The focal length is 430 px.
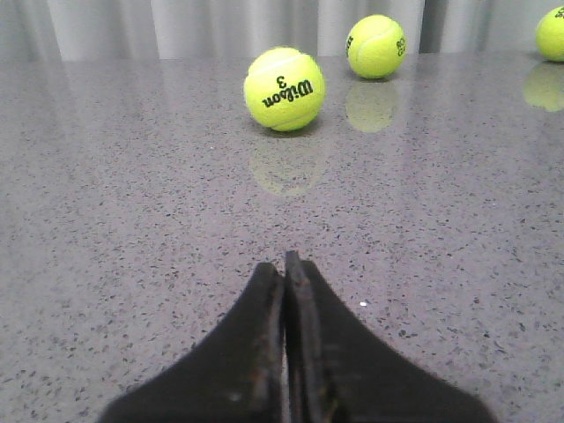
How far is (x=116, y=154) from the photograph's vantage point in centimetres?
32.8

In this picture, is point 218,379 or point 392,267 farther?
point 392,267

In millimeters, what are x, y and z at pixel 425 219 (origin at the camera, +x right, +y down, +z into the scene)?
(78, 14, 239)

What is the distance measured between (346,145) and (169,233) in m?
0.16

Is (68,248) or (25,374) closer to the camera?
(25,374)

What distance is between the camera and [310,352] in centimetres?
7.0

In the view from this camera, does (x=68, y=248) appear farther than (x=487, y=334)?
Yes

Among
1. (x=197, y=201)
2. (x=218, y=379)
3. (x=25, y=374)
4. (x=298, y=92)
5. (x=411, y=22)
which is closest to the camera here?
(x=218, y=379)

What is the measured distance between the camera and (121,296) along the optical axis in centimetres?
19.5

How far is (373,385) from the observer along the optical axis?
58 mm

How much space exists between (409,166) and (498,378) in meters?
0.17

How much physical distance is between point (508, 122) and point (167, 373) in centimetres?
36.9

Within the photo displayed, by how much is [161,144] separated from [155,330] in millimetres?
192

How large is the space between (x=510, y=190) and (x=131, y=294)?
22.1cm

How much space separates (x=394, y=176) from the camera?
0.28 meters

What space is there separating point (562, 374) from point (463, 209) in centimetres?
10.9

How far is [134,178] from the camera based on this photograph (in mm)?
293

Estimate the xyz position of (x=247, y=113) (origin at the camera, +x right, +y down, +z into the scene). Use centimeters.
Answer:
(-3.2, -7.4, 39.6)

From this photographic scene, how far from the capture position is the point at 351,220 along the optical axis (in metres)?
0.24

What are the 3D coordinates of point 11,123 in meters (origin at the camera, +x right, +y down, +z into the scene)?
(-0.242, -0.063, 0.391)

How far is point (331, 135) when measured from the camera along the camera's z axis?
34.7cm

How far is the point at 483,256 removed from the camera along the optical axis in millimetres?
211

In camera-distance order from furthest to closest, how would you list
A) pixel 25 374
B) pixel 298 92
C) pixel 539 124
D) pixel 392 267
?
pixel 539 124 → pixel 298 92 → pixel 392 267 → pixel 25 374
